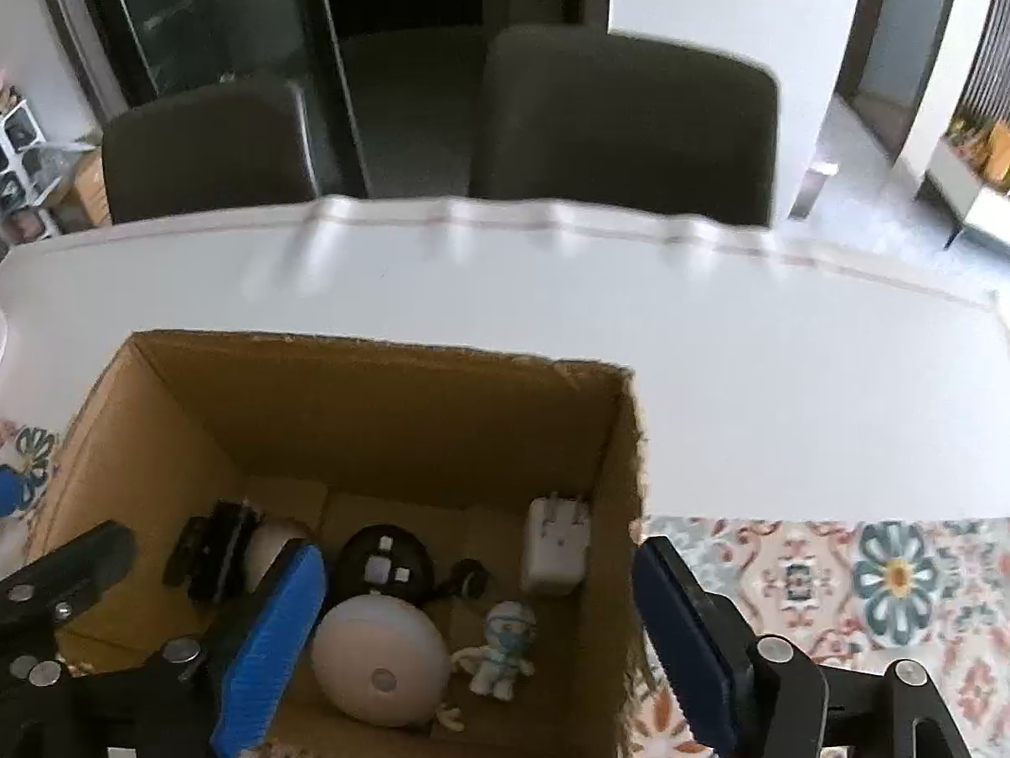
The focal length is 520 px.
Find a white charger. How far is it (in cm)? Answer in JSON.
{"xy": [557, 543], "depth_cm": 24.4}
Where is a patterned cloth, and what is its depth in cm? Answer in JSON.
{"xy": [886, 587], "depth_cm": 25.7}
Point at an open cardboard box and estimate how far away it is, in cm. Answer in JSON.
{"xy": [628, 505], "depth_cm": 16.0}
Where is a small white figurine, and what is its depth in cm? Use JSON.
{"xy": [501, 651], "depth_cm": 23.7}
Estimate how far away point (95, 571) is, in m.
0.107
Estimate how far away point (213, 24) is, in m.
1.042
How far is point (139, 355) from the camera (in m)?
0.217
